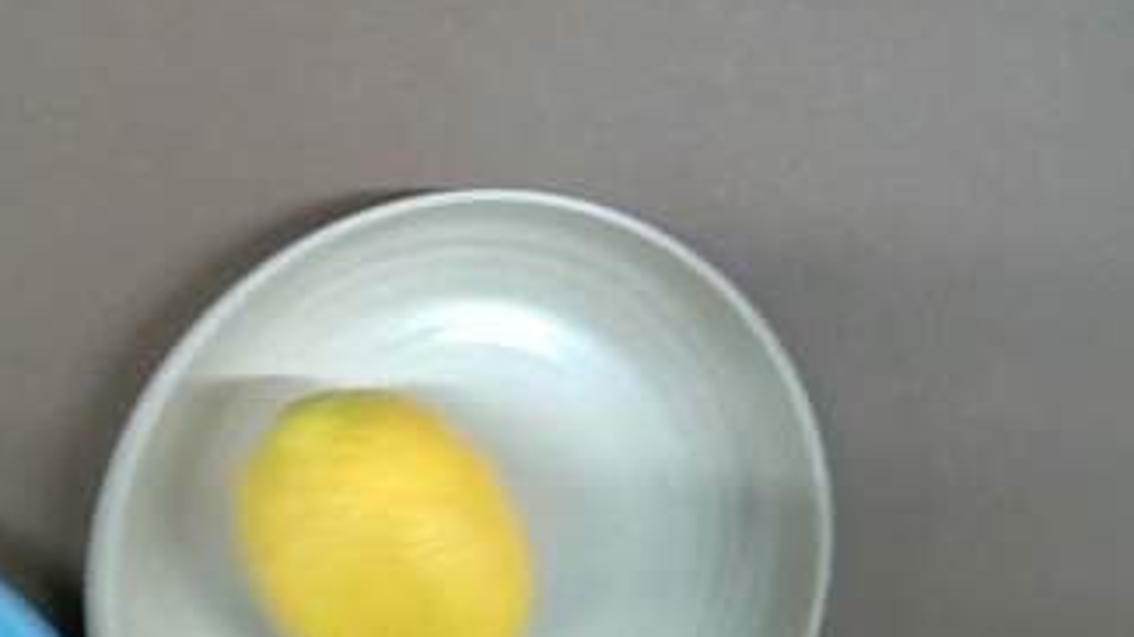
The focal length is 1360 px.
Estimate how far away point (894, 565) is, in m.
0.400
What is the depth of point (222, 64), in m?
0.356
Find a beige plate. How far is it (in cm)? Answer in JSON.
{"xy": [680, 414], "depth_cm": 37.2}
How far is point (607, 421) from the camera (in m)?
0.370
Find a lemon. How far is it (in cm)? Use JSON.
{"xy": [386, 544], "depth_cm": 30.5}
